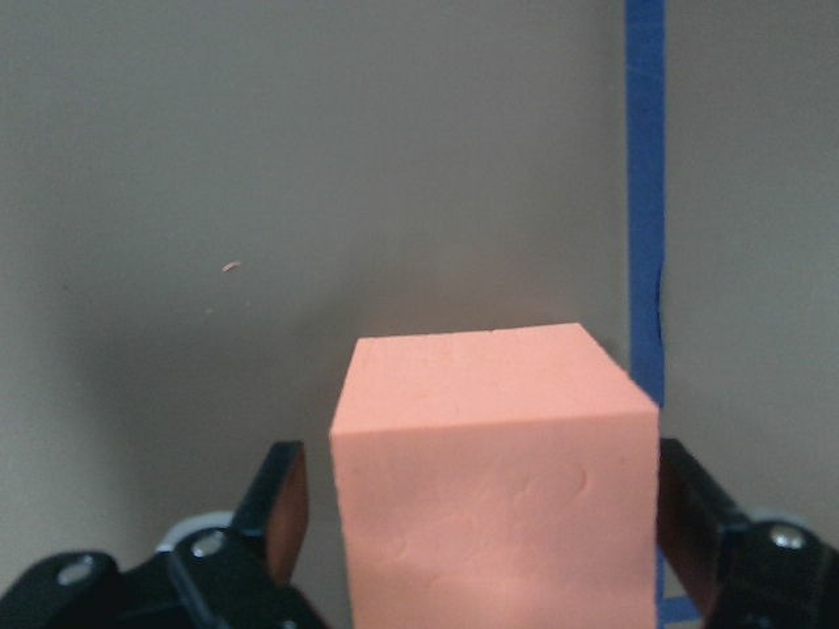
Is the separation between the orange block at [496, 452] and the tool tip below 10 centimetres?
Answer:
Yes
